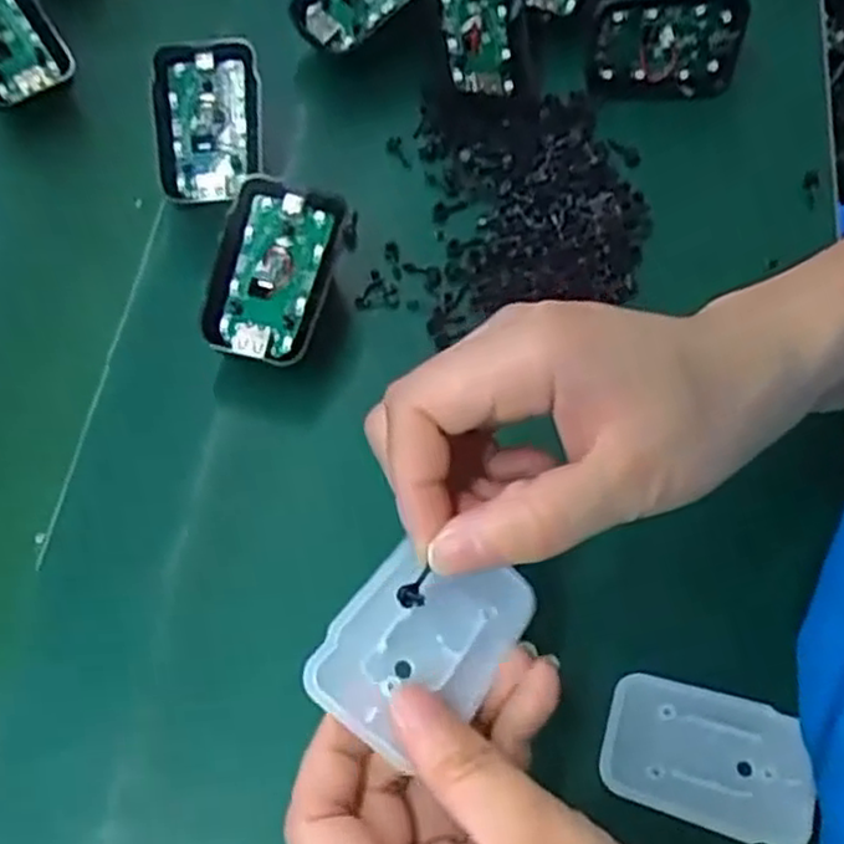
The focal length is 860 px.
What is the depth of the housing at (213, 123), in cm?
35.6
